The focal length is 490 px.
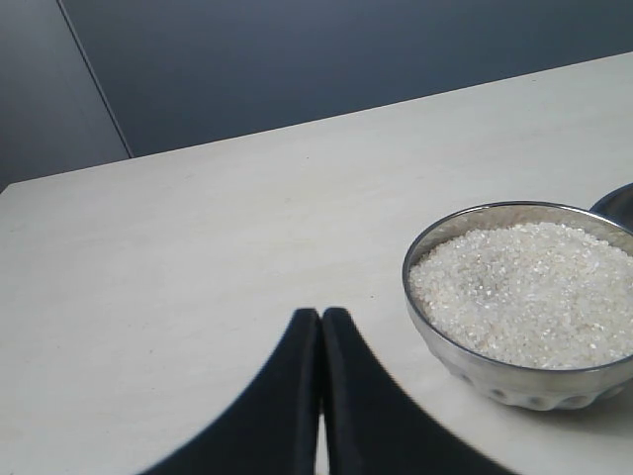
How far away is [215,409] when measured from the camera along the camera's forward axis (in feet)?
1.028

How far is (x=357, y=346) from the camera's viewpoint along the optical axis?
0.310 feet

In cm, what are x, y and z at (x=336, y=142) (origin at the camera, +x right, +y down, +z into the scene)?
(2.7, -9.0, 60.7)

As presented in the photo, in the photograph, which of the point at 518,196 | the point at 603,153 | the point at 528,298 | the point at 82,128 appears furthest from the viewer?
the point at 82,128

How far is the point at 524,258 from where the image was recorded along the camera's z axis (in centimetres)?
30.4

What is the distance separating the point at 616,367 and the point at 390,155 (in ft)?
1.191

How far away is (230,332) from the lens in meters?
0.368

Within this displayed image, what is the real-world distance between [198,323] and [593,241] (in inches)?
11.13

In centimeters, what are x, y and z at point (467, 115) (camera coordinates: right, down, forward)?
(18.7, -12.2, 60.1)

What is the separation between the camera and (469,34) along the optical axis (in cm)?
86.9

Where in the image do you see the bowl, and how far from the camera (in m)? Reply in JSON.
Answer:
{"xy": [514, 371], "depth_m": 0.225}

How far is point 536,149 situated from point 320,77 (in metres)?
0.490

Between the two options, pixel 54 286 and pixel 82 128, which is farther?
pixel 82 128

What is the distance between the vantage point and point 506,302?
0.270 metres

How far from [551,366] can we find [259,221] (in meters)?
0.314

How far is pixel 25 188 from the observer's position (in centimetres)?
67.1

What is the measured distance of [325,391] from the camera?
0.315 feet

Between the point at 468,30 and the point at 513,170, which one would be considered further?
the point at 468,30
